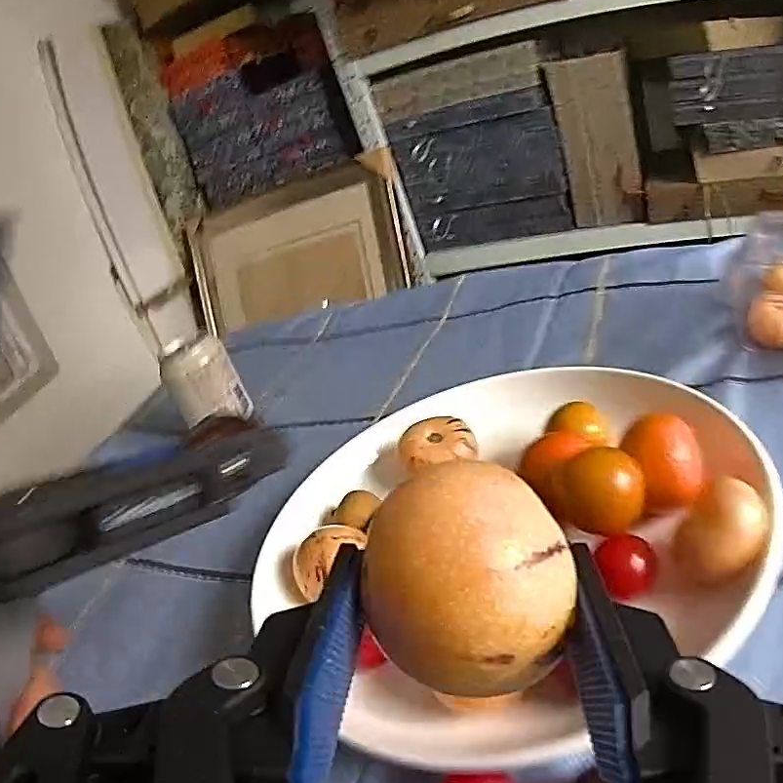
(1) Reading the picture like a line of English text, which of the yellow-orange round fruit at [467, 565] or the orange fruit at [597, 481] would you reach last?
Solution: the orange fruit
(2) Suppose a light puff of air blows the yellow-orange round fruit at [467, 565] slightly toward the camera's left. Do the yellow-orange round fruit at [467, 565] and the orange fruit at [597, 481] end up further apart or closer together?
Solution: further apart
